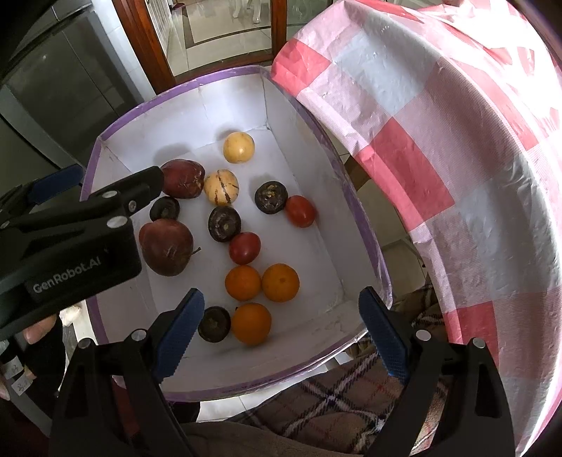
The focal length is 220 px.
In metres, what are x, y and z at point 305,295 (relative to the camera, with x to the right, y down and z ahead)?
(0.028, 0.074, 0.248)

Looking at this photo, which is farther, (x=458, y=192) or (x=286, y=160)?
(x=286, y=160)

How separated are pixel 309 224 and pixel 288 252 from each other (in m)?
0.042

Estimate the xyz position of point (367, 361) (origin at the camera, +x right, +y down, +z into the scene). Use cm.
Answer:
(9.3, 13.9, 19.2)

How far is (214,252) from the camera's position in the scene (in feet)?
0.857

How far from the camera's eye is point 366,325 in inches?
3.82

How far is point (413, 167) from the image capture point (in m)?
0.097

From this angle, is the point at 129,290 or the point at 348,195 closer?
the point at 348,195

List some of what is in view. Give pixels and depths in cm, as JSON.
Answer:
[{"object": "orange", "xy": [251, 323], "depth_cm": 20.8}, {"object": "pink-checked plastic sheet", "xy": [439, 158], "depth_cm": 8.2}, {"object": "tomato", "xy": [245, 248], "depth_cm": 23.6}]

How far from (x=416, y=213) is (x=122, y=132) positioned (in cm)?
33.3

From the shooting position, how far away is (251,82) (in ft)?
0.759

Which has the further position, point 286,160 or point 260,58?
point 260,58

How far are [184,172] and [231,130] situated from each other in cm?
11.2

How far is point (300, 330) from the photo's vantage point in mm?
226

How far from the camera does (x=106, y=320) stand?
149mm

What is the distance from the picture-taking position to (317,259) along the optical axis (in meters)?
0.260

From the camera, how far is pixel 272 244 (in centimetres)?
26.5

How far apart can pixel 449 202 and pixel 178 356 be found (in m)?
0.146
